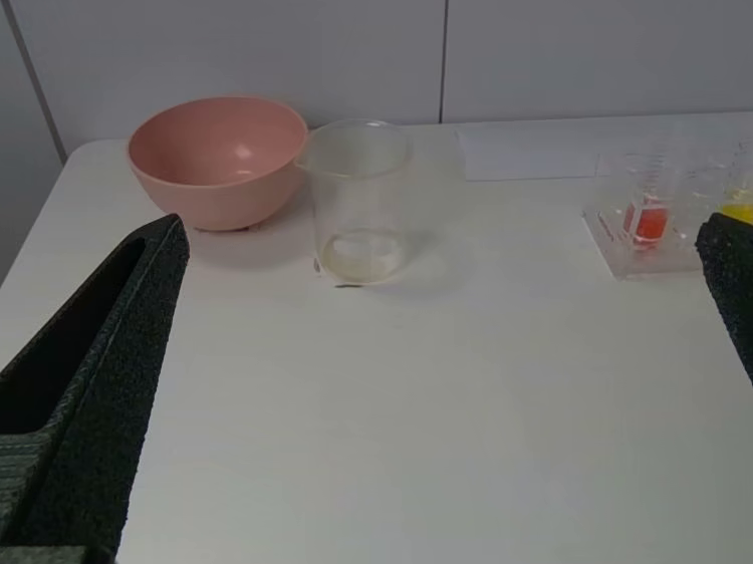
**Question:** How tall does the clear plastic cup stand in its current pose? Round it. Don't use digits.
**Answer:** Ten centimetres.

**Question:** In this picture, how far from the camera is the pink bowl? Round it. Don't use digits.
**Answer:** Fifty-nine centimetres.

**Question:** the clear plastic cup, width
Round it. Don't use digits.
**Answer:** Seven centimetres.

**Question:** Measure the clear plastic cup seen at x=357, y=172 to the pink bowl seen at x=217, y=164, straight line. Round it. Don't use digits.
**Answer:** Fifteen centimetres.

